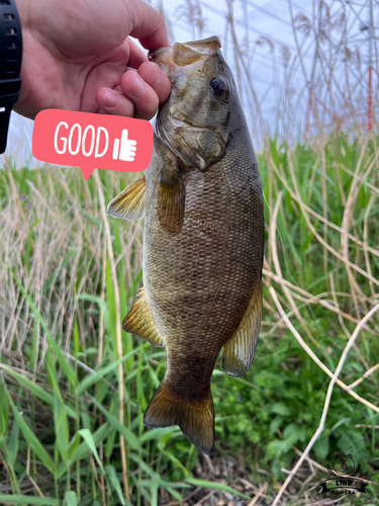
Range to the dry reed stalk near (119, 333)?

744 mm or so.

